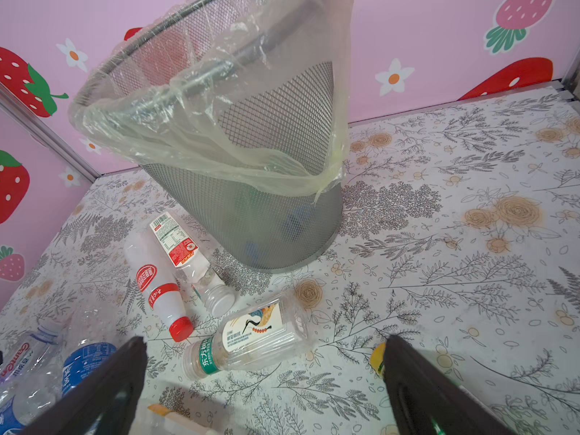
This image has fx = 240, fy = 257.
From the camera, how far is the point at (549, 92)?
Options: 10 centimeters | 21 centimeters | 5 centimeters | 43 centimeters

43 centimeters

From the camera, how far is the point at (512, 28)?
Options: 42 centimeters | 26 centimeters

42 centimeters

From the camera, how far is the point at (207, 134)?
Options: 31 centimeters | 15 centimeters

15 centimeters

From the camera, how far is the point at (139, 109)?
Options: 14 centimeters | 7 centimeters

14 centimeters

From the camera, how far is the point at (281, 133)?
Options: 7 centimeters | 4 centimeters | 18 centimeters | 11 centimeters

18 centimeters

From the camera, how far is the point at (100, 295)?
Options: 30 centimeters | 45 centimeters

45 centimeters

